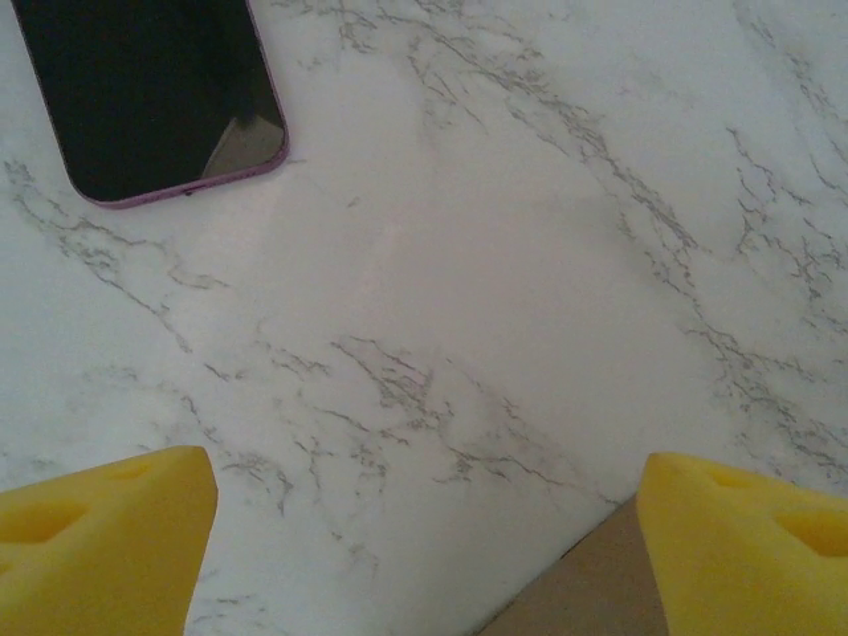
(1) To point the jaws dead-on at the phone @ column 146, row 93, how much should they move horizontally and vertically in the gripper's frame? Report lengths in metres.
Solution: left 0.094 meters, up 0.053 meters
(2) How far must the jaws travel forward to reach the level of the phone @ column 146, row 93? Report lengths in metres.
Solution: about 0.114 meters
